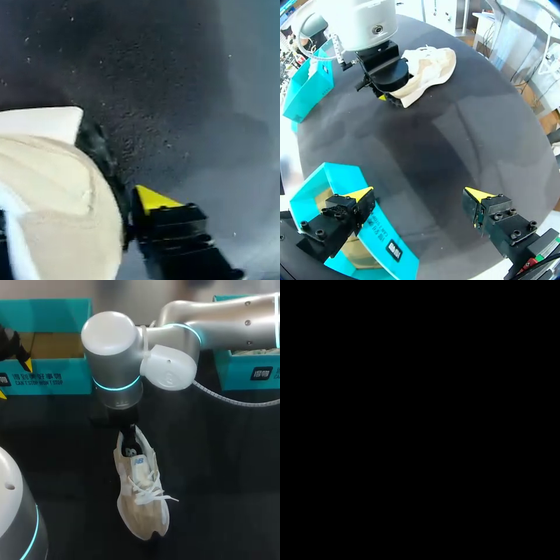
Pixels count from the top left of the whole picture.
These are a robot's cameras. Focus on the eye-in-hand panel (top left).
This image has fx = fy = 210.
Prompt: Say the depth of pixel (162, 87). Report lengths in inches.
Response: 6in

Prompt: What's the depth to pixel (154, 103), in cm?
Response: 15cm

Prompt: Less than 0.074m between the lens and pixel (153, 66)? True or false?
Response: false

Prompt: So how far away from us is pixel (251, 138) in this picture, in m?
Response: 0.18m

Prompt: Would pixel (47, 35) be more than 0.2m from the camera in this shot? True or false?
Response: false

